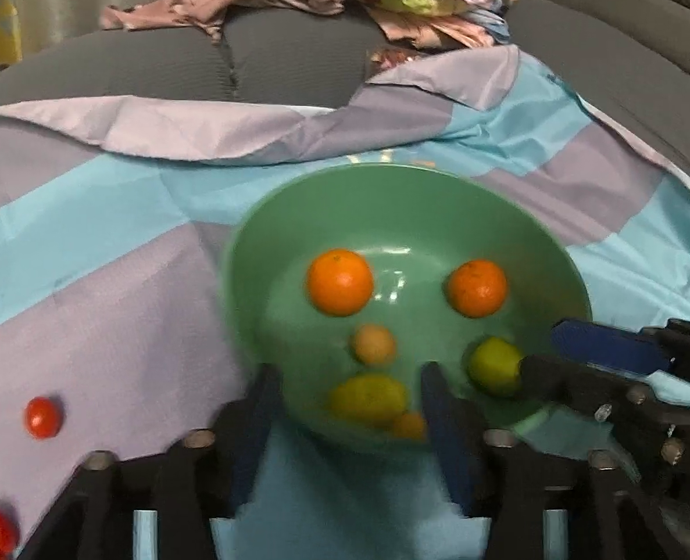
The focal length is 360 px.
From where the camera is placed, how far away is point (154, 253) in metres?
0.245

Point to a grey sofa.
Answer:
(647, 72)

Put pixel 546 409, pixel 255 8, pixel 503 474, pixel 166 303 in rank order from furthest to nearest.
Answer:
pixel 255 8, pixel 166 303, pixel 546 409, pixel 503 474

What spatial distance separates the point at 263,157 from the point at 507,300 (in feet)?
0.940

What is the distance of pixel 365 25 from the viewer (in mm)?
499

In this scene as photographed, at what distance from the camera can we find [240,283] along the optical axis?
0.601 feet

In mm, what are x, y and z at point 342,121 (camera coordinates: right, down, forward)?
(-4, -198, 419)

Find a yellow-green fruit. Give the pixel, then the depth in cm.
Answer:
(369, 398), 17.7 cm

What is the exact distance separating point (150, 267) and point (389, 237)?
18.6cm

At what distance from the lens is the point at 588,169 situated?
45.1 centimetres

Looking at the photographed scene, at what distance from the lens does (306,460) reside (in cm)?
15.5

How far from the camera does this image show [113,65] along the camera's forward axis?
1.109 feet

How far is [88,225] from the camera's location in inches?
12.10

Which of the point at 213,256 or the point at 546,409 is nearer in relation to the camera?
the point at 546,409

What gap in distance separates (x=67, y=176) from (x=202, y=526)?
46.2cm

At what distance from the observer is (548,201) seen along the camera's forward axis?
0.405 metres

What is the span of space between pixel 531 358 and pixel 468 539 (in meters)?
0.109

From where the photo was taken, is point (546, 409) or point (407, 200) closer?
point (546, 409)

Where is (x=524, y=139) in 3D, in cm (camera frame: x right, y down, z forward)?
(27.4, -21.6, 47.2)

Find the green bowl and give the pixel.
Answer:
(263, 252)

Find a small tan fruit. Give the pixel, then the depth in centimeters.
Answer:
(374, 343), 21.5 centimeters
